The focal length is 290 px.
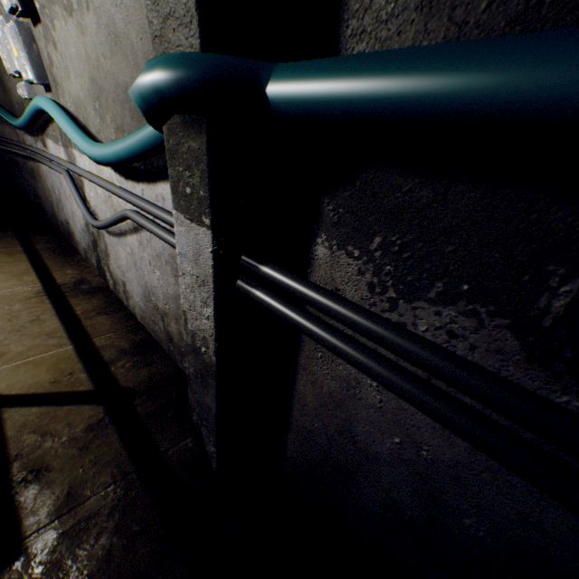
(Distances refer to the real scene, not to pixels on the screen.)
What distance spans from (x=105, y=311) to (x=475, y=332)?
289cm

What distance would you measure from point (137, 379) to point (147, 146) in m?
1.49

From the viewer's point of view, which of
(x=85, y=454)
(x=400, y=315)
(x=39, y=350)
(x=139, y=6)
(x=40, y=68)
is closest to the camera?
(x=400, y=315)

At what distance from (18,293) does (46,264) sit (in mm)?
727

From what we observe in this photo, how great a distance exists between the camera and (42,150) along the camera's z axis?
333 cm

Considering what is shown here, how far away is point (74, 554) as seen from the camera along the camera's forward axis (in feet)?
3.74

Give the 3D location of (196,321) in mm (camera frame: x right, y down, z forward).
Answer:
(-378, 131, 1180)

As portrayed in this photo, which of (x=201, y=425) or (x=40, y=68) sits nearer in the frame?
(x=201, y=425)

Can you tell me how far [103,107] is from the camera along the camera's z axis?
183cm

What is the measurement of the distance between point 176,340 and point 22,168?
477 centimetres

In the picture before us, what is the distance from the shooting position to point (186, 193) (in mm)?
953

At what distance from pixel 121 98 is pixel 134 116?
16 centimetres

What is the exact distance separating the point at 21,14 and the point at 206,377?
2.99 meters

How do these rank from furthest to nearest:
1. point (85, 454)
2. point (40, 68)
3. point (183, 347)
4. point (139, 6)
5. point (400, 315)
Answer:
point (40, 68) → point (183, 347) → point (85, 454) → point (139, 6) → point (400, 315)

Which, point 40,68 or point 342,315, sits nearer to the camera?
point 342,315

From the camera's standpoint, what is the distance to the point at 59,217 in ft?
13.3

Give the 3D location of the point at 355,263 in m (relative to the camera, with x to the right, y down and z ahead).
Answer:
(0.19, -0.07, 0.82)

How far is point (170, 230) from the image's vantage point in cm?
150

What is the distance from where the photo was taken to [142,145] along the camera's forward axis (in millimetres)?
1234

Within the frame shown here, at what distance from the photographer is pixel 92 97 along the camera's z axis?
191 centimetres

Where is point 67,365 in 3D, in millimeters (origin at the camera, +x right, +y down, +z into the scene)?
(-1543, 525, 2012)

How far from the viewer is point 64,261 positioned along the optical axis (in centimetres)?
349

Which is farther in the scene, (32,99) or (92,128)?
(32,99)
